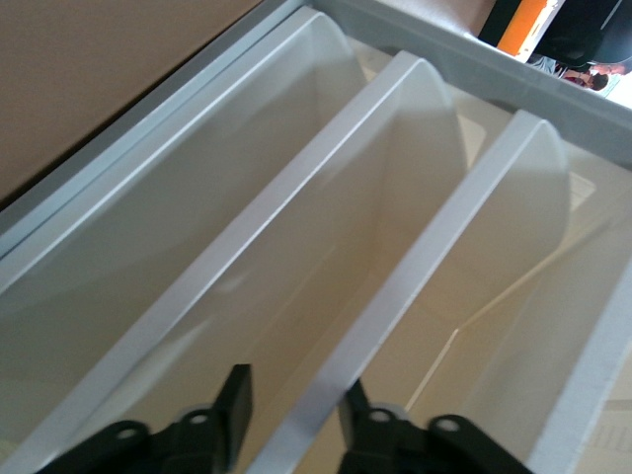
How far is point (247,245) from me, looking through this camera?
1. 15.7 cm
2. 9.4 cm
1
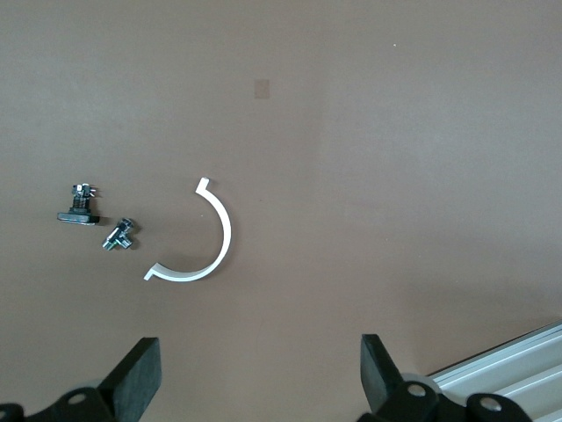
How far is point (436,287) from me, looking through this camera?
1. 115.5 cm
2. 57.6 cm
2
